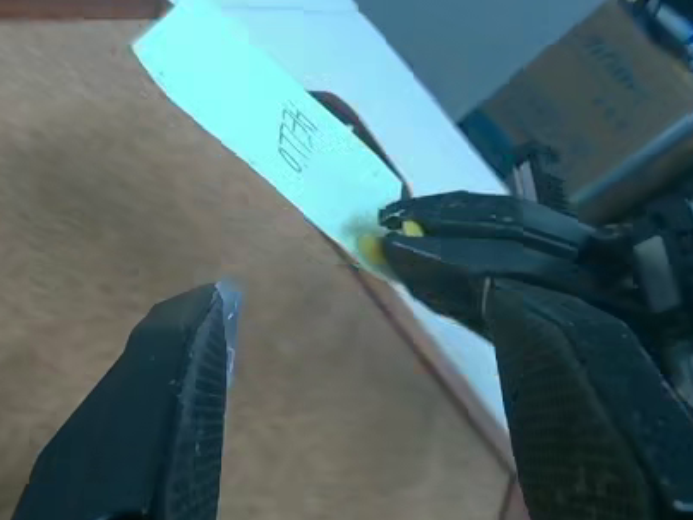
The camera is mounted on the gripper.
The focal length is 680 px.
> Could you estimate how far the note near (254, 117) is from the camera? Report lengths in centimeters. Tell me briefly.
The depth of the note near (254, 117) is 16.1 centimeters.
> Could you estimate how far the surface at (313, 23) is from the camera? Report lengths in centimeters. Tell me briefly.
The depth of the surface at (313, 23) is 52.1 centimeters.
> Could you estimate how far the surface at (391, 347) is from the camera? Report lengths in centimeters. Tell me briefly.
The depth of the surface at (391, 347) is 30.4 centimeters.
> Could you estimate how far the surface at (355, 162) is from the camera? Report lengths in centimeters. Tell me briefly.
The depth of the surface at (355, 162) is 17.1 centimeters.
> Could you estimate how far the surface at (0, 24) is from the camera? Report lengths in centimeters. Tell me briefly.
The depth of the surface at (0, 24) is 22.8 centimeters.
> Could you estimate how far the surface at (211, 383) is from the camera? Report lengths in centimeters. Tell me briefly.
The depth of the surface at (211, 383) is 8.7 centimeters.
